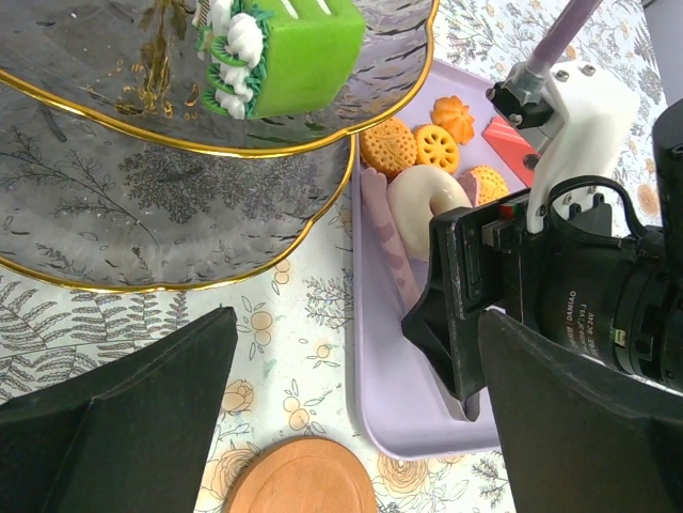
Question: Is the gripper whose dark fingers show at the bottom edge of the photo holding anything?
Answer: No, nothing between its fingers

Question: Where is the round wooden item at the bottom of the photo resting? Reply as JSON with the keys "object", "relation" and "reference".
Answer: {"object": "round wooden item", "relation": "on", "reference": "patterned tablecloth"}

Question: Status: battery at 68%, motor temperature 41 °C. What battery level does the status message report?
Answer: 68%

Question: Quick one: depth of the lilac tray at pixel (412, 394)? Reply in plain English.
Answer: That's 30.1 centimetres.

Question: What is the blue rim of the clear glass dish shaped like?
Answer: The rim of the glass dish is gold, not blue, and it has a wavy, scalloped shape.

